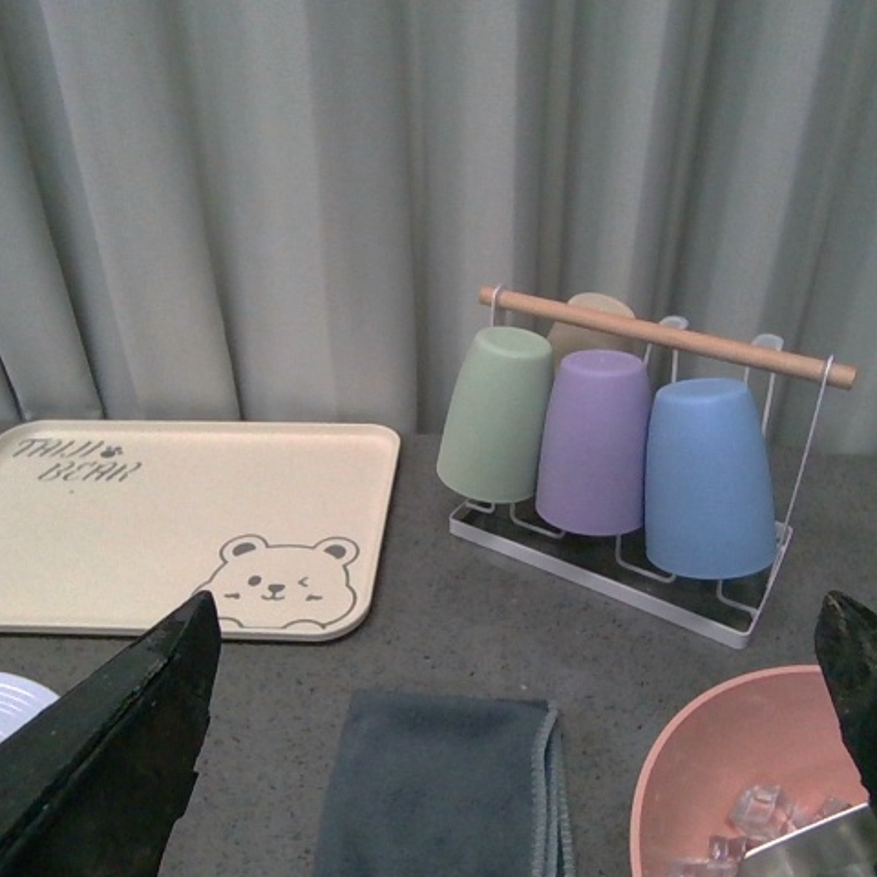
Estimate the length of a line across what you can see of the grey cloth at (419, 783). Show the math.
Real size ~ 12.1 cm
Edges: (331, 783), (563, 783)
Size in pixels = 563 - 331 = 232 px
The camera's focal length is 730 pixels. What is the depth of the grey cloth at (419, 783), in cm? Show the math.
Distance = focal length * real size / size in pixels = 730 * 12.1 / 232 = 38.1 cm
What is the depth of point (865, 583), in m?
0.519
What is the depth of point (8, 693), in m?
0.395
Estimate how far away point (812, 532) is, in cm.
57.2
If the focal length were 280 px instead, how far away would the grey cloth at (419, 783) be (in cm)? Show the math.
Distance = focal length * real size / size in pixels = 280 * 12.1 / 232 = 14.6 cm
